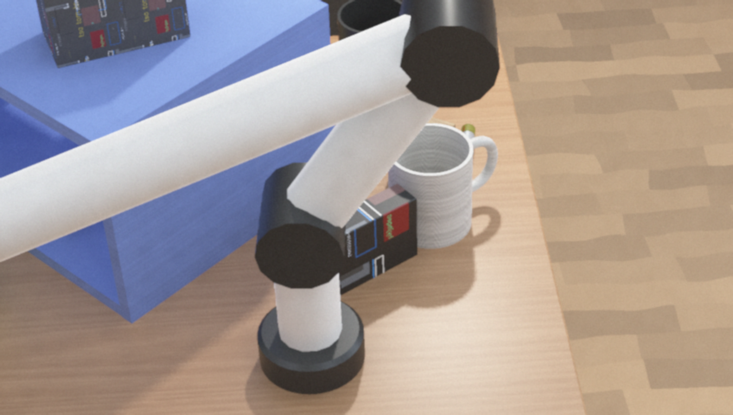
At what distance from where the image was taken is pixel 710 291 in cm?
220.2

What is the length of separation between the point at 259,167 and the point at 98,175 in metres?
0.346

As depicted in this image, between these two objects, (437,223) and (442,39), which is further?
(437,223)

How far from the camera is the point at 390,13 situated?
4.776 feet

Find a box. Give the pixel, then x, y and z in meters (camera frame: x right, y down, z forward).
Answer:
(379, 237), at (0.011, 0.026, 1.244)

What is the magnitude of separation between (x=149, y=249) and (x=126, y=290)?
0.133ft

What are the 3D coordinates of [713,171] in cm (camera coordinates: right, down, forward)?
(59.6, -6.2, 243.0)

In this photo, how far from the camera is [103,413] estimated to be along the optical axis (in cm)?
115.5

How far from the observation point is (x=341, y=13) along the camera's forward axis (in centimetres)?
143.3

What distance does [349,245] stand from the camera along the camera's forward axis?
1.224 metres

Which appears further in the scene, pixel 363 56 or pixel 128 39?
pixel 128 39

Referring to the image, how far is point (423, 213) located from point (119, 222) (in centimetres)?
27.5

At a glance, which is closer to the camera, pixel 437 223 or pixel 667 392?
pixel 437 223

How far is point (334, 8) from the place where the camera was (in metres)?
1.939

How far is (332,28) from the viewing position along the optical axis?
196.0 centimetres

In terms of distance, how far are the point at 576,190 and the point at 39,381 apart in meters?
1.382

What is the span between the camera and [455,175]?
1251mm

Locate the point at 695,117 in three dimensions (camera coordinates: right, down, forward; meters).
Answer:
(0.593, -0.163, 2.551)
